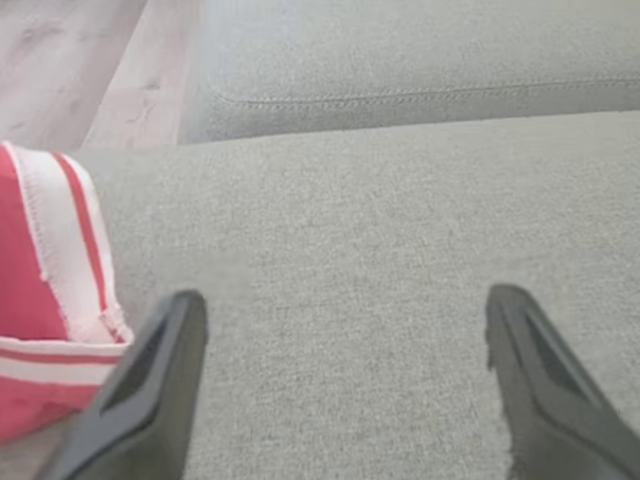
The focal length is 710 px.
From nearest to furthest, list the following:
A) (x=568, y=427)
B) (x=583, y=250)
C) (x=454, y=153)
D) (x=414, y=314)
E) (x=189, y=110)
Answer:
(x=568, y=427) < (x=414, y=314) < (x=583, y=250) < (x=454, y=153) < (x=189, y=110)

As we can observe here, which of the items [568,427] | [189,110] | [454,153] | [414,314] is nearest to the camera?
[568,427]

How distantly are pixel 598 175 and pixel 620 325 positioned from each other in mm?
129

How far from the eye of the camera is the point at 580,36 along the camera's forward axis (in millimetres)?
664

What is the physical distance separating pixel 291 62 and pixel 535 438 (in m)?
0.598

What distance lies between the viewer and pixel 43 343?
0.213 meters

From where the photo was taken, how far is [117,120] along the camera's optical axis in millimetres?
1451

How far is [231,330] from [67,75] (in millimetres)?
1578

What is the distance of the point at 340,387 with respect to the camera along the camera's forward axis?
0.821 ft

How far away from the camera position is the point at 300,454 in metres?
0.228

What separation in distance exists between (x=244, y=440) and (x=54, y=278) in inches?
3.18

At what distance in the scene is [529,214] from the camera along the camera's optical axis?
1.112 ft

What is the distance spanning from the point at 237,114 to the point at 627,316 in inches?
16.71

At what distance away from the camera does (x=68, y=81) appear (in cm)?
165.5

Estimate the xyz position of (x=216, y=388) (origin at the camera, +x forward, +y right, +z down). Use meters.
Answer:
(0.254, -0.037, 0.054)

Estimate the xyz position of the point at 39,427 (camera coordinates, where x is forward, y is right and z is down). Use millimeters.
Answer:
(243, -96, 64)

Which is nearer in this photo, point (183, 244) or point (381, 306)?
point (381, 306)

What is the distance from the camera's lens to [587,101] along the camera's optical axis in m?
0.634

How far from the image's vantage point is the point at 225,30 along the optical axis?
0.742 m

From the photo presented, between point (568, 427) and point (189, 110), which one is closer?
point (568, 427)

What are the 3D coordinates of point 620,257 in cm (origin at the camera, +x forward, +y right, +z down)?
(30.4, 13.2, 0.8)

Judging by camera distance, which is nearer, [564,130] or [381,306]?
[381,306]

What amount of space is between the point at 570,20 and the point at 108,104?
1.089 metres
